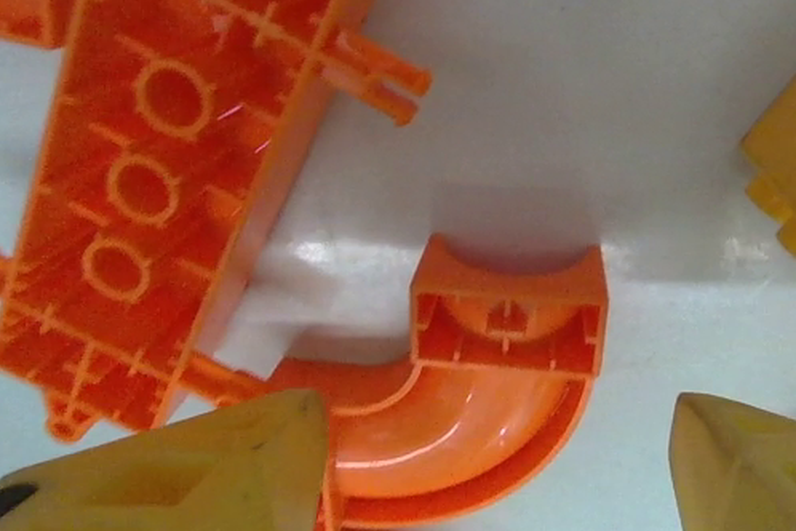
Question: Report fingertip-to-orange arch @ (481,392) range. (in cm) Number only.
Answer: 2.0

